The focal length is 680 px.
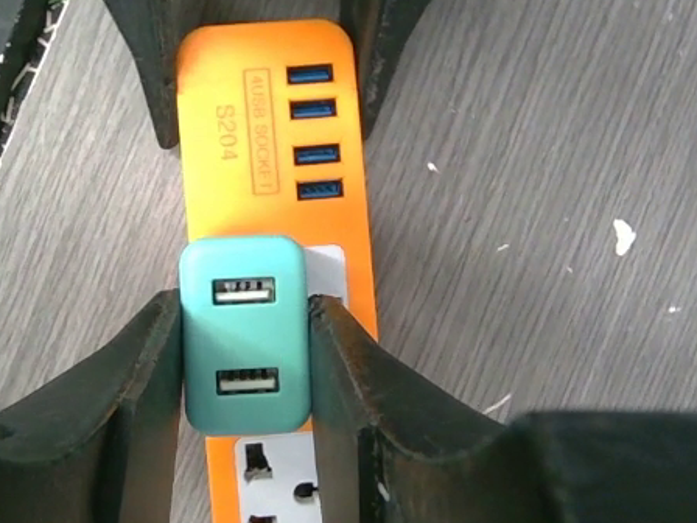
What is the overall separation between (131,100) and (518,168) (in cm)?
12.3

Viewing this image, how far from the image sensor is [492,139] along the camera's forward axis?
0.21 meters

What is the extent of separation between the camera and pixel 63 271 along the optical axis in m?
0.20

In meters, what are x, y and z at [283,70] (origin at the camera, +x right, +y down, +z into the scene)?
(-0.017, -0.051, 0.176)

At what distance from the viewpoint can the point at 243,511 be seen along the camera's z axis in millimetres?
175

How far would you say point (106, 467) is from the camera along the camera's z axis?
0.07 meters

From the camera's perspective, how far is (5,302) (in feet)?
0.67

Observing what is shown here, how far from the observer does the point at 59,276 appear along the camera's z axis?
0.669 ft

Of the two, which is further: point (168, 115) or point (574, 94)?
point (574, 94)

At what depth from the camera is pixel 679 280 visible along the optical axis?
0.22 metres

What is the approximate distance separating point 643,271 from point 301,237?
0.11 meters

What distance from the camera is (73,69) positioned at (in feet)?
0.66

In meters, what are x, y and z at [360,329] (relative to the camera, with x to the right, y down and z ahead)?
(0.002, 0.011, 0.118)

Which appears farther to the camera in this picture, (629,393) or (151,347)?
(629,393)

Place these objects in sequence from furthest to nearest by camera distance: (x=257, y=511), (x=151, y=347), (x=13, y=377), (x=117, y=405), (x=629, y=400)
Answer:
(x=629, y=400) > (x=13, y=377) > (x=257, y=511) > (x=151, y=347) > (x=117, y=405)

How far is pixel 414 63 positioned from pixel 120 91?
93 millimetres

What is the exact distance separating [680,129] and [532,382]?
9.0 centimetres

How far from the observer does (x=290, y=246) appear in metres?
0.13

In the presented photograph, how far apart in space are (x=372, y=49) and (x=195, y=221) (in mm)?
64

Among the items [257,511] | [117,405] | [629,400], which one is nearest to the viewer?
[117,405]

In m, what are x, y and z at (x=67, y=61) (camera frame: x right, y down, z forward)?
(-0.089, -0.063, 0.201)

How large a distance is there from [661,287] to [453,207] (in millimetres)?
69

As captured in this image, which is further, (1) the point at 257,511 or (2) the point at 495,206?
(2) the point at 495,206
